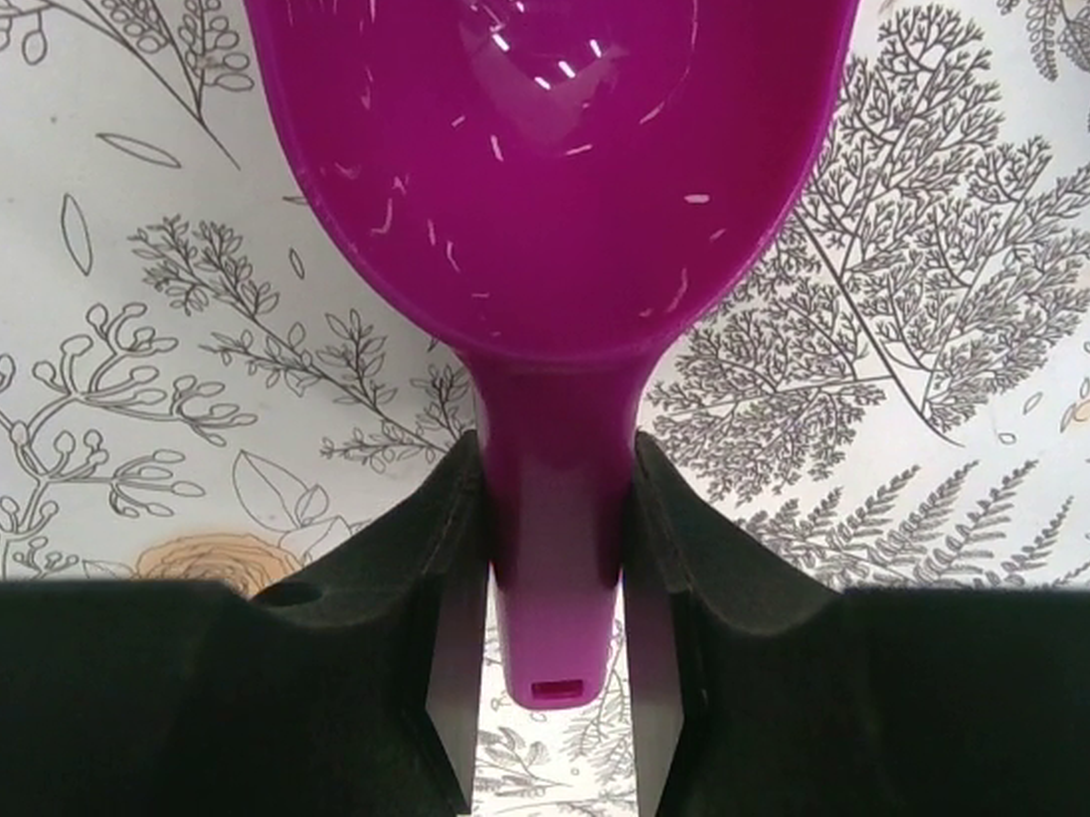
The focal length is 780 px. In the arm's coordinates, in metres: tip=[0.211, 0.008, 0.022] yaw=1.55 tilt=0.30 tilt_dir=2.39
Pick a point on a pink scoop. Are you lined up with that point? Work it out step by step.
Pink scoop: at (551, 80)
Where the gripper would land: (560, 449)
Error right in the picture ≈ -0.005 m
Error up in the picture ≈ 0.079 m
Picture right, in the arm's axes = (cos(yaw), sin(yaw)) = (cos(1.55), sin(1.55)) = (0.021, 1.000)
Picture up, in the arm's axes = (-sin(yaw), cos(yaw)) = (-1.000, 0.021)
Move = error right × picture right + error up × picture up = -0.005 × (0.021, 1.000) + 0.079 × (-1.000, 0.021) = (-0.079, -0.003) m
Goal = tip + move = (0.211, 0.008) + (-0.079, -0.003) = (0.132, 0.005) m
Distance to move = √((-0.079)² + (-0.003)²) = 0.079 m
Lined up (within 0.02 m)? 0.079 ≥ 0.02, so no
